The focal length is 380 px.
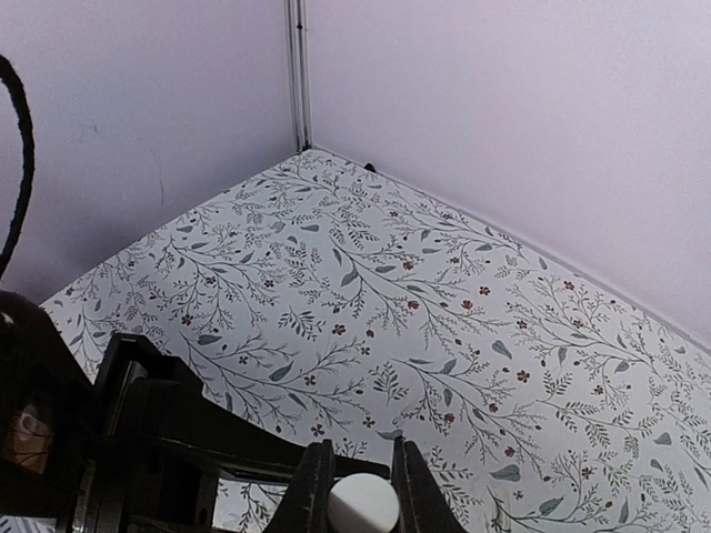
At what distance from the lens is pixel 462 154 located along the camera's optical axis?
613 millimetres

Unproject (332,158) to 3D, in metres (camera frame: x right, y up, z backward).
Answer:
(-0.052, 0.228, -0.794)

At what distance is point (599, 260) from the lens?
1.728 feet

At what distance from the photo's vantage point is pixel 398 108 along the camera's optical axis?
65.0 centimetres

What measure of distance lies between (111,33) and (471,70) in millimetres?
575

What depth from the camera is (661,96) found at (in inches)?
13.37

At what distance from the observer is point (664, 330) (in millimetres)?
446

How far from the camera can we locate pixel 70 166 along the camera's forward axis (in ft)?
1.607

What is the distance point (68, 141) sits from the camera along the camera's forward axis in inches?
18.42

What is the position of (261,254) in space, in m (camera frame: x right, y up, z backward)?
(-0.146, 0.014, -0.568)

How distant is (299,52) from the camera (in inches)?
28.12

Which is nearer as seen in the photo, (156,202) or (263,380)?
(263,380)

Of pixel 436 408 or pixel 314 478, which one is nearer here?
pixel 314 478

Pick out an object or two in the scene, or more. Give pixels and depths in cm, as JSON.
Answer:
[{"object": "white cap", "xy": [363, 504], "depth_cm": 6.7}]

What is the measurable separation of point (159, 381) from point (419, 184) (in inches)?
26.19

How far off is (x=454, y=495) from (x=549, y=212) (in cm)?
44.5

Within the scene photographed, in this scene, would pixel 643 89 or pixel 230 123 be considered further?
pixel 230 123

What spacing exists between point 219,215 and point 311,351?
0.336m
